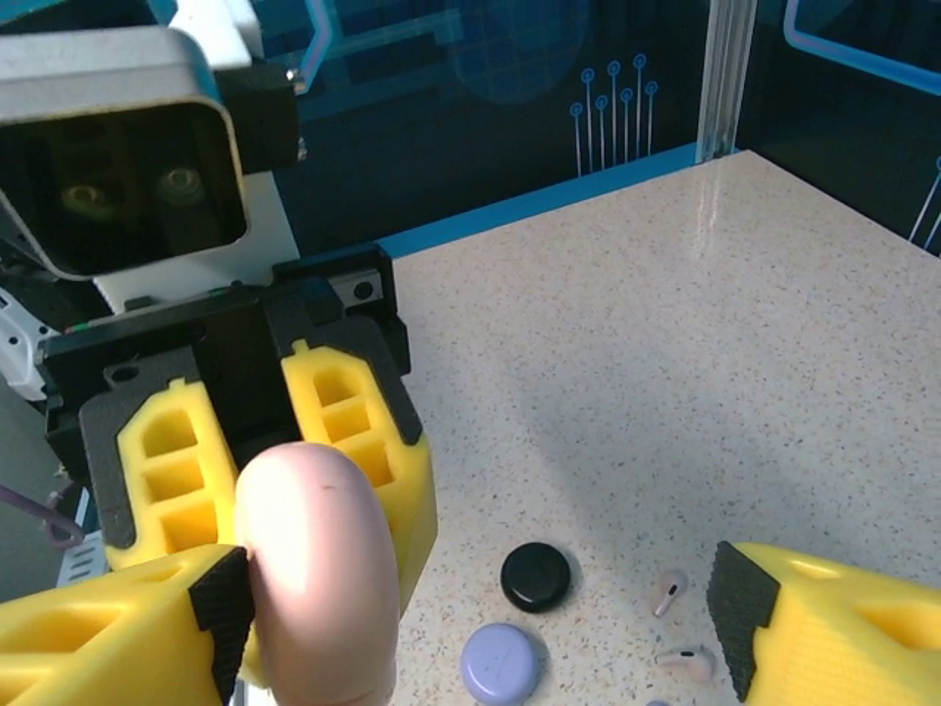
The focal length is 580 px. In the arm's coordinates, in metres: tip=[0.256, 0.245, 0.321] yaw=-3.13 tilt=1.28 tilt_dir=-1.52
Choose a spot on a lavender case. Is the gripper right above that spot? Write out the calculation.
Lavender case: pixel (500, 664)
Where the gripper would land: below the picture
Gap right in the picture ~ -0.027 m
Gap up in the picture ~ 0.087 m
Picture right, in the arm's axes = (cos(yaw), sin(yaw)) = (cos(-3.13), sin(-3.13)) = (-1.000, -0.012)
Picture up, in the arm's axes = (-sin(yaw), cos(yaw)) = (0.012, -1.000)
Move = gap right * picture right + gap up * picture up = -0.027 * (-1.000, -0.012) + 0.087 * (0.012, -1.000) = (0.028, -0.087) m
Target = tip + move = (0.256, 0.245) + (0.028, -0.087) = (0.284, 0.158) m
Length of the move = sqrt(0.028**2 + (-0.087)**2) = 0.091 m
Lined up (within 0.02 m)? 0.091 >= 0.02, so no
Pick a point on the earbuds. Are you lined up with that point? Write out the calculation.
Earbuds: pixel (669, 593)
Where the gripper would land: below the picture
Gap right in the picture ~ 0.086 m
Gap up in the picture ~ 0.127 m
Picture right, in the arm's axes = (cos(yaw), sin(yaw)) = (cos(-3.13), sin(-3.13)) = (-1.000, -0.012)
Picture up, in the arm's axes = (-sin(yaw), cos(yaw)) = (0.012, -1.000)
Move = gap right * picture right + gap up * picture up = 0.086 * (-1.000, -0.012) + 0.127 * (0.012, -1.000) = (-0.084, -0.128) m
Target = tip + move = (0.256, 0.245) + (-0.084, -0.128) = (0.172, 0.117) m
Length of the move = sqrt((-0.084)**2 + (-0.128)**2) = 0.153 m
Lined up (within 0.02 m)? 0.153 >= 0.02, so no
